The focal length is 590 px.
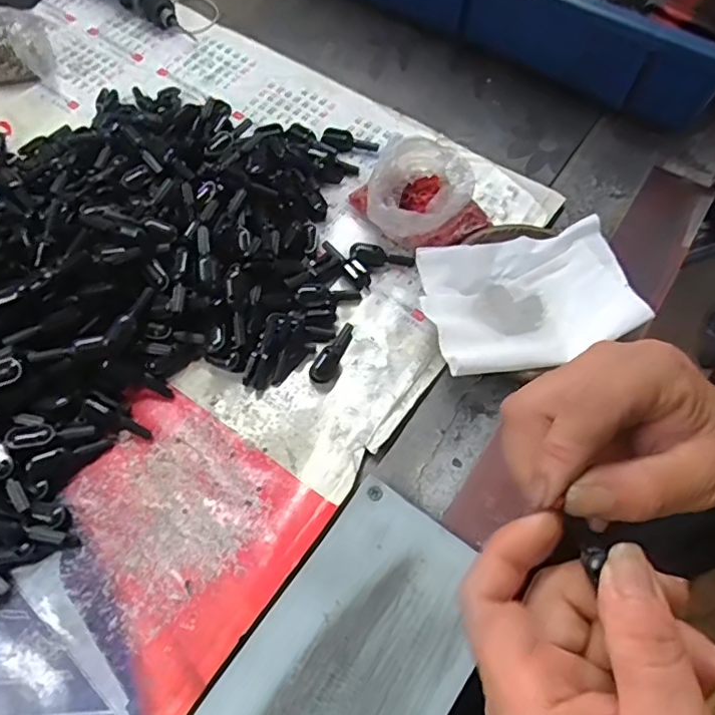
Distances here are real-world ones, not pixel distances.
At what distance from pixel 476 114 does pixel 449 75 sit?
0.170 feet

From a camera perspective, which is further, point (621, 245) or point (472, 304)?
point (621, 245)

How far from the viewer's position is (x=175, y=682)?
282 millimetres

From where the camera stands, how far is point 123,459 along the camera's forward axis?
334 millimetres

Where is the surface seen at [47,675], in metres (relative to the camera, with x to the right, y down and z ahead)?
(-0.149, 0.153, 0.284)

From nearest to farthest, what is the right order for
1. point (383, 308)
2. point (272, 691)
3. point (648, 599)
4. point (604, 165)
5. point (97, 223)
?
point (648, 599)
point (272, 691)
point (97, 223)
point (383, 308)
point (604, 165)

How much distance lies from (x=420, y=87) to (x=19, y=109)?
1.064 feet

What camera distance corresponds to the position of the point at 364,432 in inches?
13.42

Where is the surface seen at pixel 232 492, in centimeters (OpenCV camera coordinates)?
(-6.9, 7.5, 32.6)

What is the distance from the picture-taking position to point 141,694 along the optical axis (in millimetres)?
280

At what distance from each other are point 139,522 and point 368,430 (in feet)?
0.440

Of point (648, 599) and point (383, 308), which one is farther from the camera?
point (383, 308)

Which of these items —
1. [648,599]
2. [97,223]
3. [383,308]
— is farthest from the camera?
[383,308]

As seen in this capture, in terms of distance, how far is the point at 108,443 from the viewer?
0.336 meters

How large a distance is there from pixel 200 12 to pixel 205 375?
0.366m

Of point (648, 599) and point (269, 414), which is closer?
point (648, 599)

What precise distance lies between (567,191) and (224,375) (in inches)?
11.02

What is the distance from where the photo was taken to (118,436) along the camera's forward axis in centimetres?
33.9

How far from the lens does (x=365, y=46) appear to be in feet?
1.735

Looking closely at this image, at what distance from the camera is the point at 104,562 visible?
0.308 m

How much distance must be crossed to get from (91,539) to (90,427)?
60mm

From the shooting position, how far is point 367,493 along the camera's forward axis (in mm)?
323

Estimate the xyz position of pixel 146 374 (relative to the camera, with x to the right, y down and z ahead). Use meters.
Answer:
(-0.125, 0.010, 0.349)
